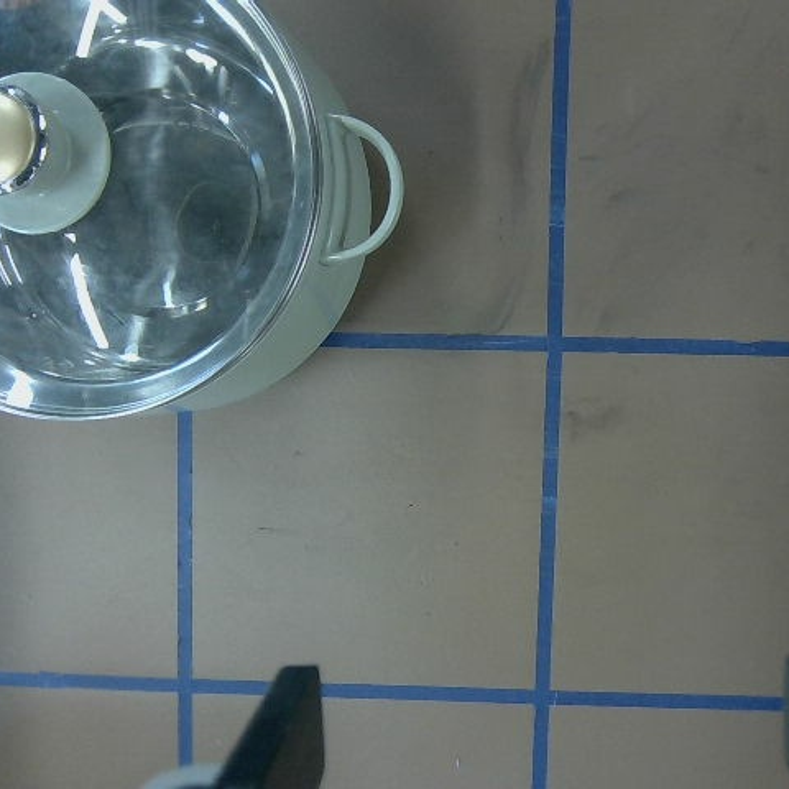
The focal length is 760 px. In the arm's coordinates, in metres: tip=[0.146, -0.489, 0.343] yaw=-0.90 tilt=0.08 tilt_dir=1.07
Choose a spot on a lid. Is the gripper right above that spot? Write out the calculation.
Lid: pixel (142, 184)
Where the gripper would land: (527, 473)
Error right in the picture ≈ -0.189 m
Error up in the picture ≈ 0.161 m
Picture right, in the arm's axes = (cos(yaw), sin(yaw)) = (cos(-0.90), sin(-0.90)) = (0.622, -0.783)
Picture up, in the arm's axes = (-sin(yaw), cos(yaw)) = (0.783, 0.622)
Move = error right · picture right + error up · picture up = -0.189 · (0.622, -0.783) + 0.161 · (0.783, 0.622) = (0.009, 0.248) m
Goal = tip + move = (0.146, -0.489) + (0.009, 0.248) = (0.155, -0.241) m
Length of the move = √(0.009² + 0.248²) = 0.248 m
Lined up (within 0.02 m)? 0.248 ≥ 0.02, so no
